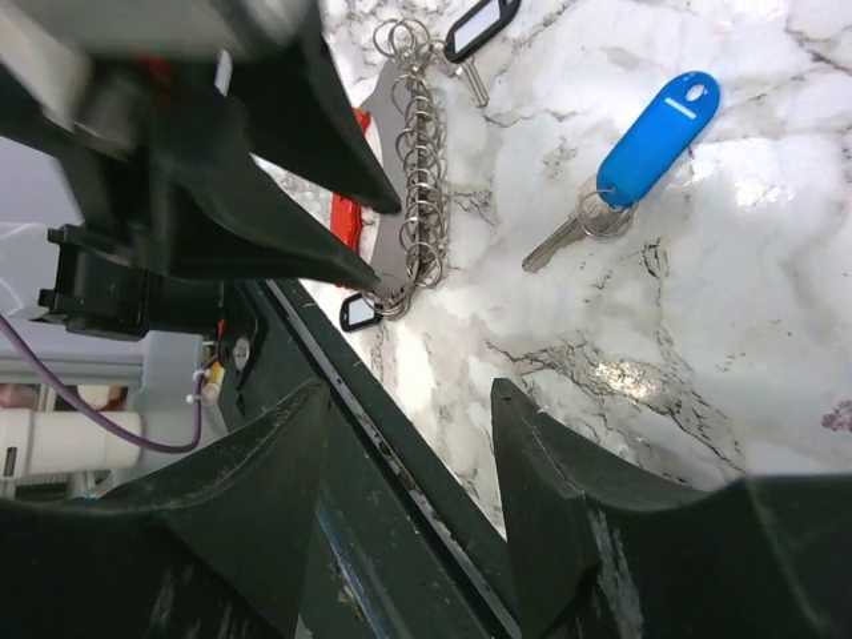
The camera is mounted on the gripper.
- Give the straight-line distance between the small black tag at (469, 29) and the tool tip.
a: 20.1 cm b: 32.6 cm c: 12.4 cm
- a
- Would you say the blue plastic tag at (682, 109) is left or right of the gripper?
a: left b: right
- b
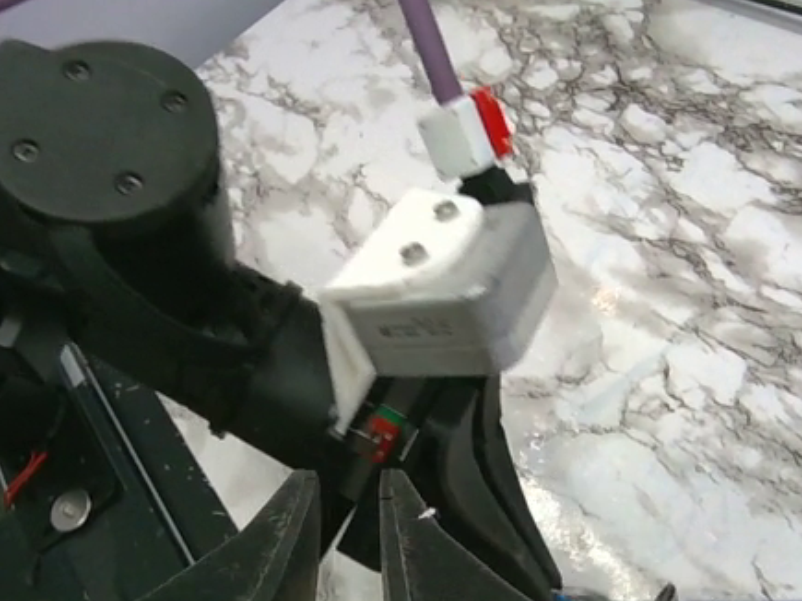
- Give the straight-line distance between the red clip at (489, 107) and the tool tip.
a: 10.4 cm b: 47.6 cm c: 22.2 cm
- a
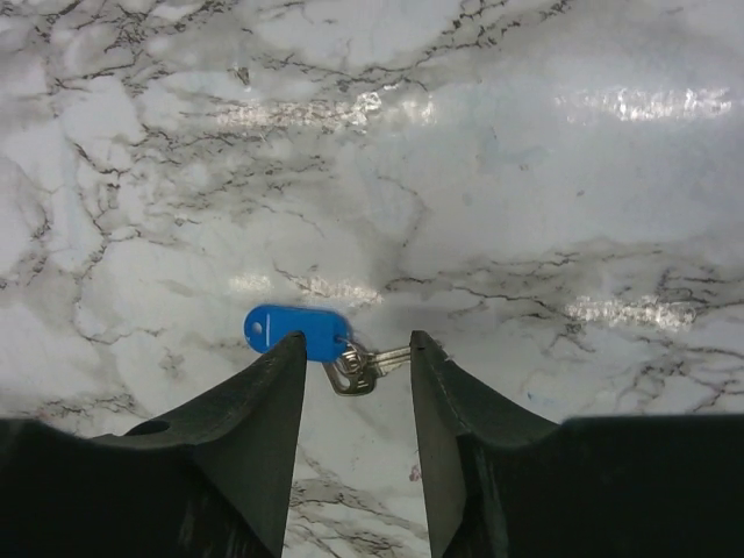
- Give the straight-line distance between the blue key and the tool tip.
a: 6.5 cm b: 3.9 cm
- a
